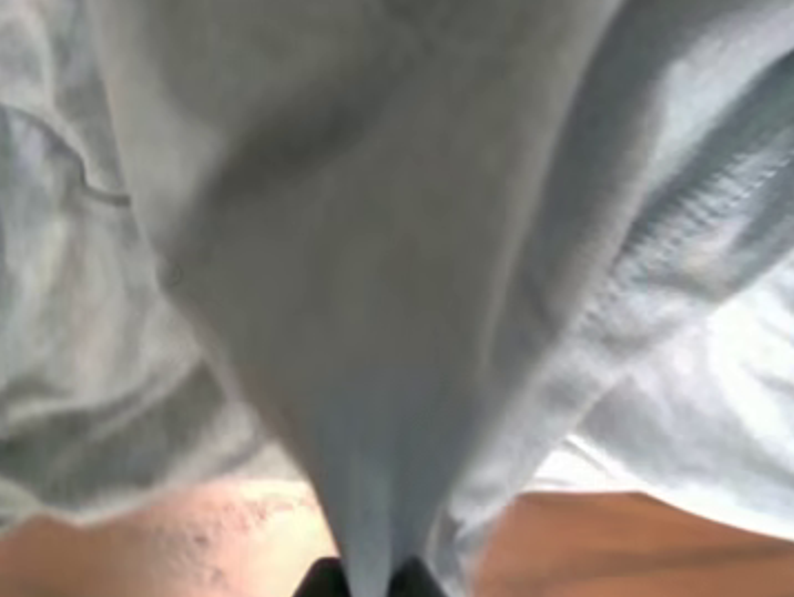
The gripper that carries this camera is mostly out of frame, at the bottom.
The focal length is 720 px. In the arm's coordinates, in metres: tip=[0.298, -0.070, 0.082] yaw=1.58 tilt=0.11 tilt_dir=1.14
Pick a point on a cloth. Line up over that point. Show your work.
Cloth: pixel (347, 196)
Spot straight below the gripper: (330, 308)
Offset right in the image: about 0.005 m
Offset up in the image: about 0.025 m
Image right, in the arm's axes = (cos(yaw), sin(yaw)) = (cos(1.58), sin(1.58)) = (-0.009, 1.000)
Image up, in the arm's axes = (-sin(yaw), cos(yaw)) = (-1.000, -0.009)
Move = offset right * image right + offset up * image up = 0.005 * (-0.009, 1.000) + 0.025 * (-1.000, -0.009) = (-0.025, 0.005) m
Goal = tip + move = (0.298, -0.070) + (-0.025, 0.005) = (0.273, -0.065) m
Distance to move = sqrt((-0.025)^2 + 0.005^2) = 0.025 m
Lined up before moving (within 0.02 m)? 0.025 >= 0.02, so no
